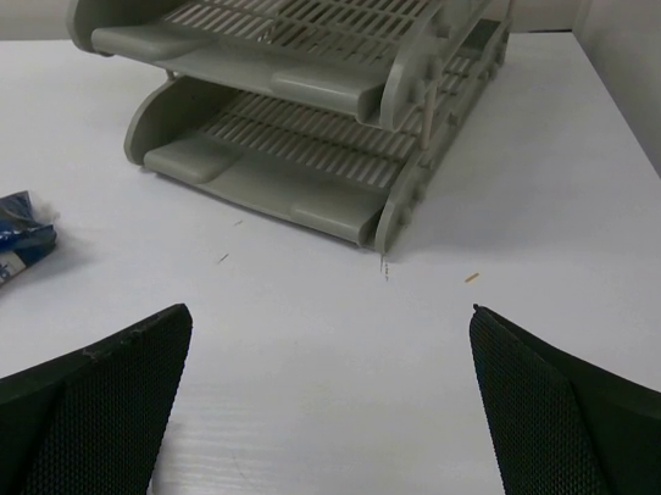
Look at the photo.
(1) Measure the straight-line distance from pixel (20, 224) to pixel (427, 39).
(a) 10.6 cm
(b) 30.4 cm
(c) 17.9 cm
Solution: (b)
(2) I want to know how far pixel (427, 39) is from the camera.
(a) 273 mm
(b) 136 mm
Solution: (a)
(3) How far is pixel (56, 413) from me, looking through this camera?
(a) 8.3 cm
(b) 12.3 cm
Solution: (a)
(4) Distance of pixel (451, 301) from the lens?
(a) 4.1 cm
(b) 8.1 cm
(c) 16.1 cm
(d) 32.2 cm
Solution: (d)
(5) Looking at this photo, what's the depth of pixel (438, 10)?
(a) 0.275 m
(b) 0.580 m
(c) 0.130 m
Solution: (a)
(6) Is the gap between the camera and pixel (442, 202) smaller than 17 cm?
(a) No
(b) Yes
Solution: (a)
